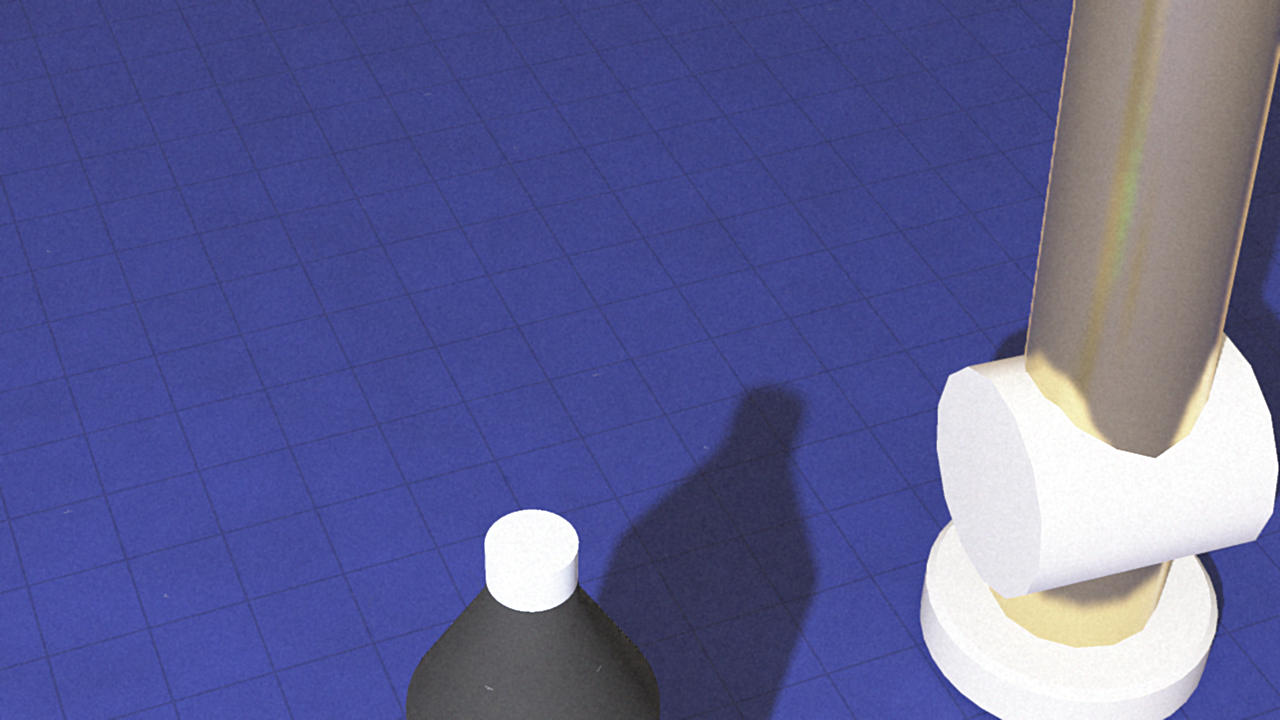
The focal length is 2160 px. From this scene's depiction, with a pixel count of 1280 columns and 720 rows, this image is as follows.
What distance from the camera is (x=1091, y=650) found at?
103.1cm

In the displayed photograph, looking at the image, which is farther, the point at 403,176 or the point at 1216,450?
the point at 403,176

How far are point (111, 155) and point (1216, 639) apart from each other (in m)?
0.74

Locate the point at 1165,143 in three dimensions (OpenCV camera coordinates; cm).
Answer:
(20.8, -8.6, 85.5)

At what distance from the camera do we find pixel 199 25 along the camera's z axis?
1.48m

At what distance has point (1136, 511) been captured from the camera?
956mm

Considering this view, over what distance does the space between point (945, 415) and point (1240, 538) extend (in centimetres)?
14.6

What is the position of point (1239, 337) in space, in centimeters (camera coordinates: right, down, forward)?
(35.0, -1.3, 126.2)

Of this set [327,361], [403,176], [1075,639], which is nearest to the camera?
[1075,639]

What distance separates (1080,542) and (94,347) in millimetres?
582

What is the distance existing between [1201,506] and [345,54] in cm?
72.1

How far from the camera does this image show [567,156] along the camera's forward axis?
54.30 inches

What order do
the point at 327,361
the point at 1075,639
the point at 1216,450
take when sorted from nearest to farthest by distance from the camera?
the point at 1216,450, the point at 1075,639, the point at 327,361

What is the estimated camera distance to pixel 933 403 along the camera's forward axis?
121.2 centimetres

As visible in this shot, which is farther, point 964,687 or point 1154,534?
point 964,687

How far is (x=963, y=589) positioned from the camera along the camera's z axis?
1.06 meters

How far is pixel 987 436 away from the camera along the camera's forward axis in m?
0.98

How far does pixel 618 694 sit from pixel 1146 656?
0.40m

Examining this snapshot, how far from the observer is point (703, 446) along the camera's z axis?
3.875 feet

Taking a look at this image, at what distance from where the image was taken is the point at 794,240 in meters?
1.32

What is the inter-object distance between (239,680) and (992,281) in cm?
51.6

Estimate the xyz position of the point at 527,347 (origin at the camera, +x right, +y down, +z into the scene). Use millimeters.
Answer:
(-65, -7, 1239)

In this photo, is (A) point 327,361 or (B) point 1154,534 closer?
(B) point 1154,534
